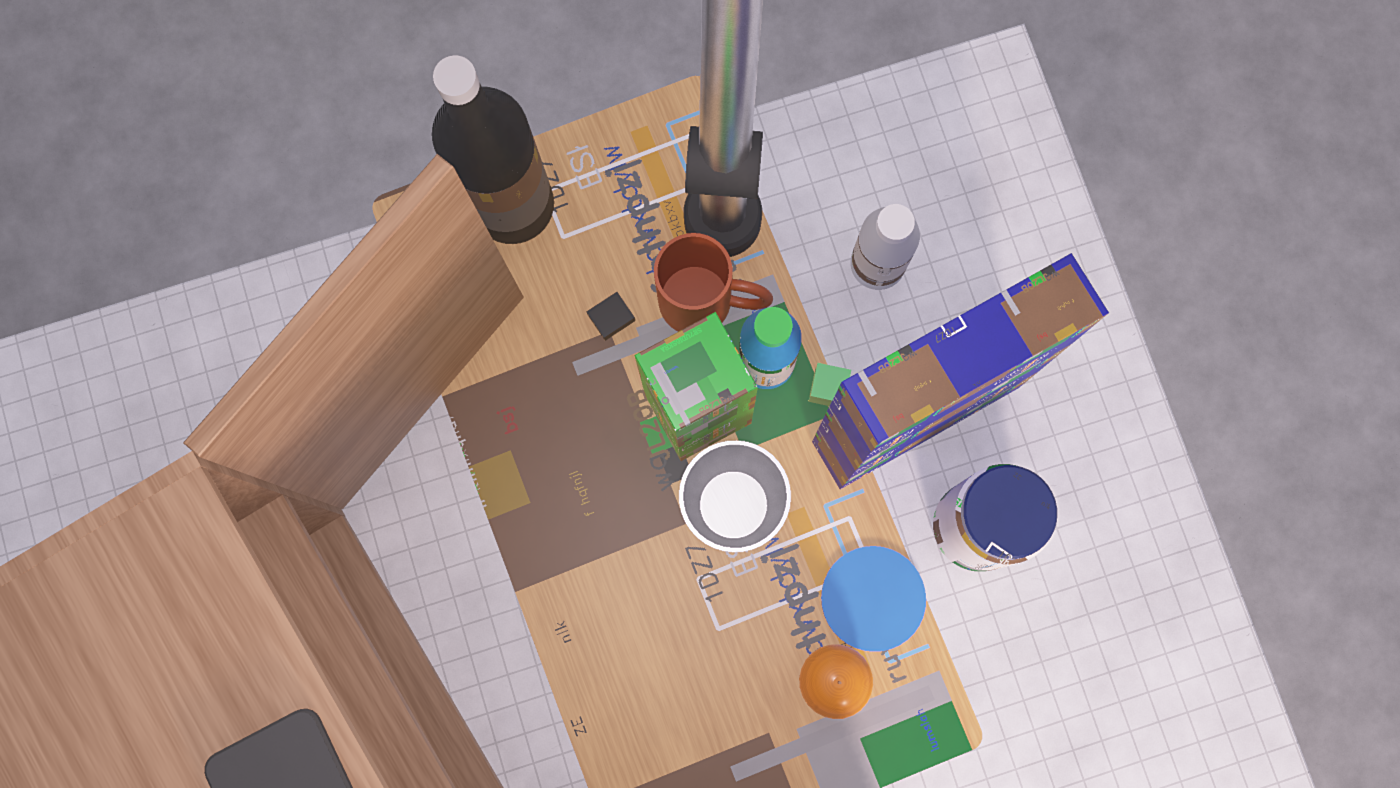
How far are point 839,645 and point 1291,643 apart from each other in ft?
3.014

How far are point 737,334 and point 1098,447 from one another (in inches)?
13.10

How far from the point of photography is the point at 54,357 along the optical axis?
129.4 cm

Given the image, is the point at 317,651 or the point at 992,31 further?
the point at 992,31

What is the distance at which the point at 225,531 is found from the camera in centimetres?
90.2

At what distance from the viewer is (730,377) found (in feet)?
3.604

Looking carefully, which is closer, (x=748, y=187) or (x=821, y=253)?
(x=748, y=187)

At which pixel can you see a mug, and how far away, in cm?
[700, 281], 129.7 cm

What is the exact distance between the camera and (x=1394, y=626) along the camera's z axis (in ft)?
6.104

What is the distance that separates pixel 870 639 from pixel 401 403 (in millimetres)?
445

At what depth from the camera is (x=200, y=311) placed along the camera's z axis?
130.1 centimetres

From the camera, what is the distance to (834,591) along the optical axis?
1249mm

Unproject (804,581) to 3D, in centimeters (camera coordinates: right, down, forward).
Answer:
(9.1, 16.2, 125.5)

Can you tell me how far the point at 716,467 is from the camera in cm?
124.4

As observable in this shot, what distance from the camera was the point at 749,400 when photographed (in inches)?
44.87

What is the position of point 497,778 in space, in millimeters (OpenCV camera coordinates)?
(-171, 325, 1225)

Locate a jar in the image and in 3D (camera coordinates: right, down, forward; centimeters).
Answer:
(995, 518), at (22.8, 9.6, 112.0)

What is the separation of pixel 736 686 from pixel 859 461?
0.267m

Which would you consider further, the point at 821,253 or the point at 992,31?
the point at 992,31
